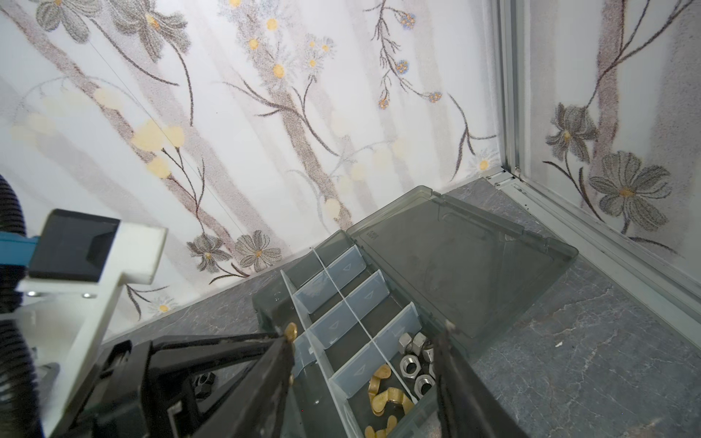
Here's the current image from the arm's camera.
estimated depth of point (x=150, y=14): 37 centimeters.
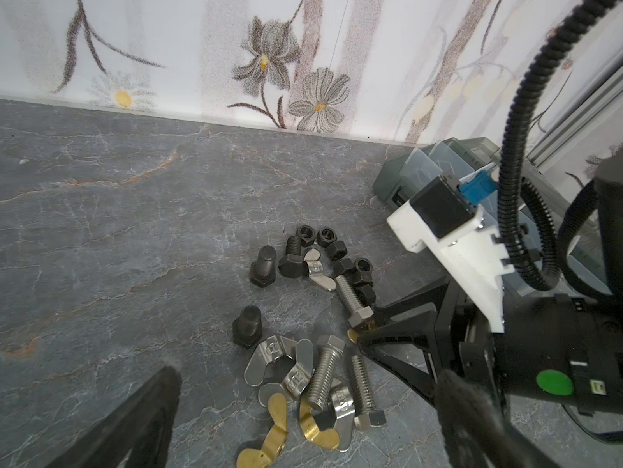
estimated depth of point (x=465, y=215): 16 centimeters.
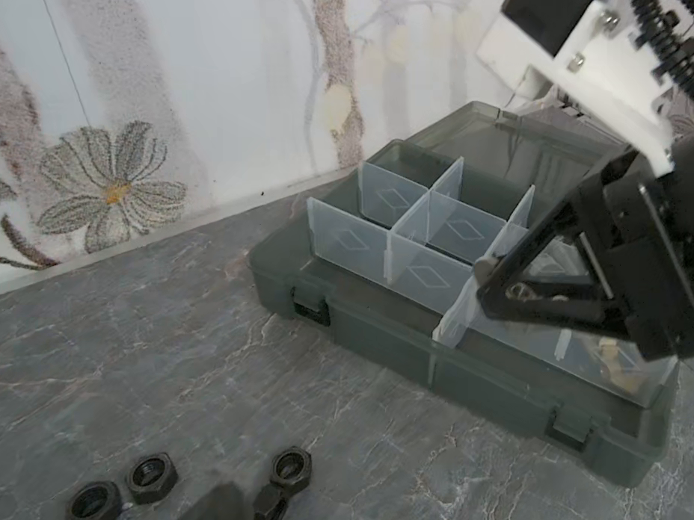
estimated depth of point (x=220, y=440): 34 centimeters.
